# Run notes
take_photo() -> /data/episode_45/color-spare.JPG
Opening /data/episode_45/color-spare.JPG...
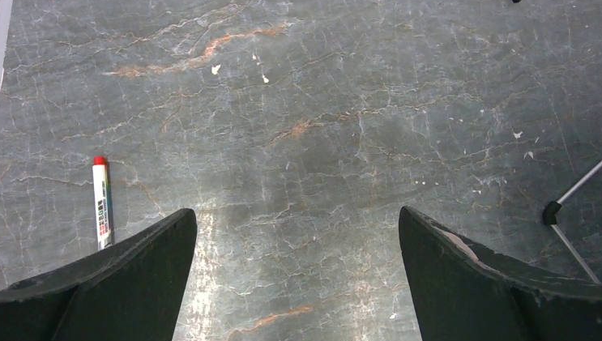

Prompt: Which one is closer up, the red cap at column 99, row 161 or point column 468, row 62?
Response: Pretty sure it's the red cap at column 99, row 161.

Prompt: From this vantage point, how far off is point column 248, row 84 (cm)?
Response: 33.3 cm from the camera.

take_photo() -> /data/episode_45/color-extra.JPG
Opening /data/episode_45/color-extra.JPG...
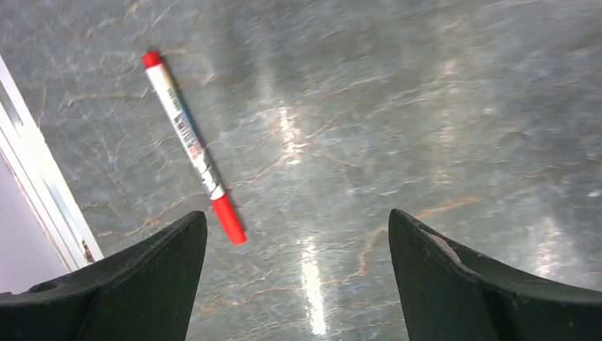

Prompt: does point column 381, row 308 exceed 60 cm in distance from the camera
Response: nope

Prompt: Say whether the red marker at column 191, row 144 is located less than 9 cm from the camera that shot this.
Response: nope

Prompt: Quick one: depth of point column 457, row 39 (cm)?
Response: 19.6 cm, roughly.

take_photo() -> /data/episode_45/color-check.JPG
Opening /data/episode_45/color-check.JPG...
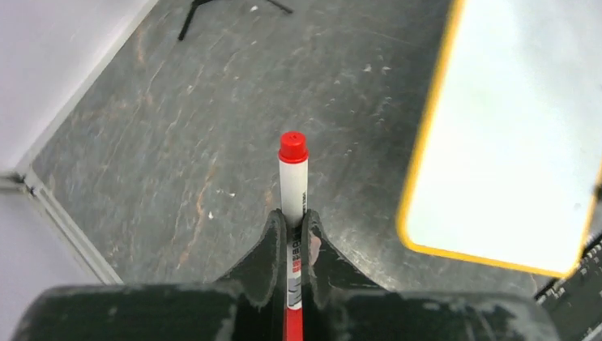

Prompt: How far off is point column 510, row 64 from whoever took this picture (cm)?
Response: Close to 29.8 cm.

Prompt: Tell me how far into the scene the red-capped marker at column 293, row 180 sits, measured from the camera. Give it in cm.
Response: Looks like 12.2 cm.

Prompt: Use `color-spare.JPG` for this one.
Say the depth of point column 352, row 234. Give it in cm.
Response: It's roughly 33.3 cm from the lens.

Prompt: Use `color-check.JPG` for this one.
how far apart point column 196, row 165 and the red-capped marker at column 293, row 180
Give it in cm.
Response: That's roughly 44.8 cm.

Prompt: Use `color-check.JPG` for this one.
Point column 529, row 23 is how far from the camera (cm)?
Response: 30.0 cm or so.

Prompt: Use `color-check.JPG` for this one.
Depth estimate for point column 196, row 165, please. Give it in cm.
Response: I'd estimate 54.2 cm.

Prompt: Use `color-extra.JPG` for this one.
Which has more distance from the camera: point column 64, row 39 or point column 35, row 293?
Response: Point column 64, row 39 sits farther back.

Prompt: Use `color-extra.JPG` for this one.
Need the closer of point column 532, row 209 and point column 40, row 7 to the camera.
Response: Point column 40, row 7.

